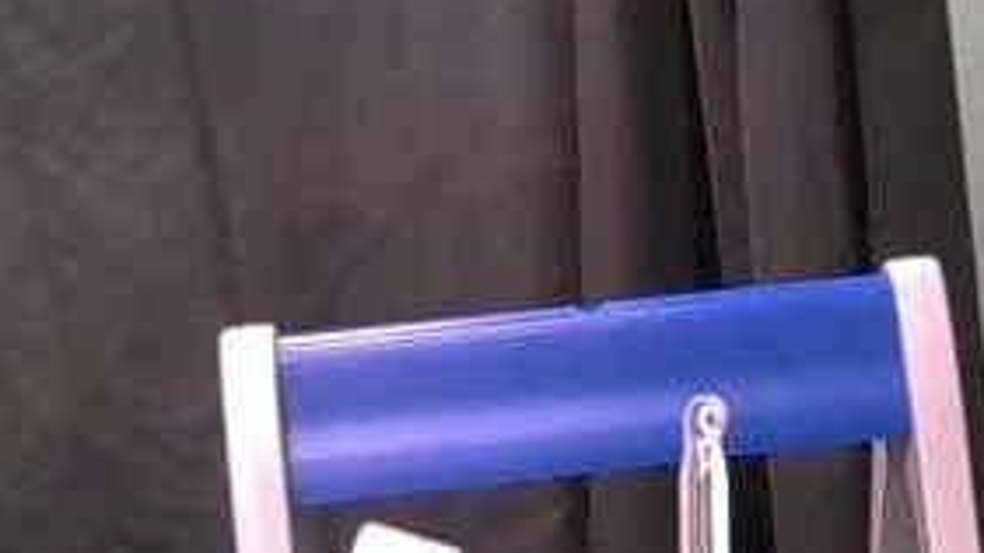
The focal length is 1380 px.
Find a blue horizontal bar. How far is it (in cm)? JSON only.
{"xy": [551, 393], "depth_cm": 56.6}
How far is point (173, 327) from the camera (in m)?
1.271
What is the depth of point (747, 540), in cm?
112.8
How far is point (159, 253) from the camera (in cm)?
126.0
